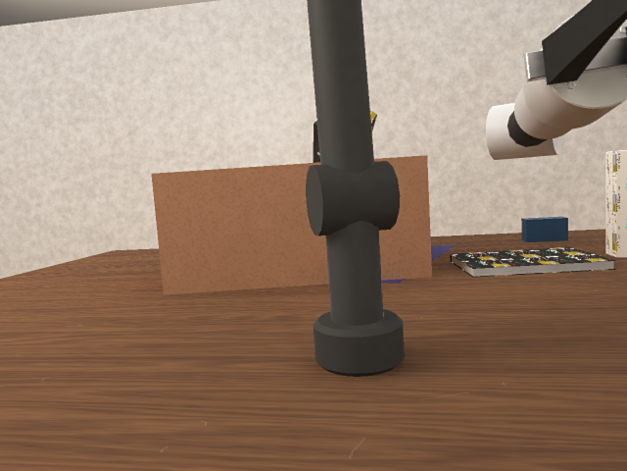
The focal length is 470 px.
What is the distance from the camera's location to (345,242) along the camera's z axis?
0.347 metres

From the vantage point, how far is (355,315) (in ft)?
1.153

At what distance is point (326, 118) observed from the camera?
1.135 feet

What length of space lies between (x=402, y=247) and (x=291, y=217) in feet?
0.528

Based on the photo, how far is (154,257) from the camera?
1.077m

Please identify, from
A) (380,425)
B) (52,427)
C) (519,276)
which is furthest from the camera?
(519,276)

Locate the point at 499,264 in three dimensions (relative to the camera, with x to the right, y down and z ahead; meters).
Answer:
(0.260, 0.040, 0.663)

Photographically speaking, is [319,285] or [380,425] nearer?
[380,425]

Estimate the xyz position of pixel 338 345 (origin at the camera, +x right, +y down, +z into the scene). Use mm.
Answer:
(18, 80, 343)

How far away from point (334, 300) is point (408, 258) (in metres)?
0.329

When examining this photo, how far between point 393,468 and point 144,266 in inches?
32.07

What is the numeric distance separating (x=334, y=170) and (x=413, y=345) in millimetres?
168

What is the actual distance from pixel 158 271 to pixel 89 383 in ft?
1.733

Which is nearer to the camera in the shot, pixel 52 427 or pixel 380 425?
pixel 380 425

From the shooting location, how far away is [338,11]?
33.9 centimetres

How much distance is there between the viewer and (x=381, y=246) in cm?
66.5

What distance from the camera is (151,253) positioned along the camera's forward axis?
1.152m

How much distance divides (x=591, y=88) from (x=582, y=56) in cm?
4.4

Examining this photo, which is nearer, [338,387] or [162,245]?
[338,387]

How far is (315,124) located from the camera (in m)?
0.689

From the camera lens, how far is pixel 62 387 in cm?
36.3

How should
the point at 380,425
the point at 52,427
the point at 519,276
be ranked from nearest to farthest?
the point at 380,425, the point at 52,427, the point at 519,276

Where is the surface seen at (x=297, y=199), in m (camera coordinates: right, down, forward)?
(-0.022, -0.050, 0.656)
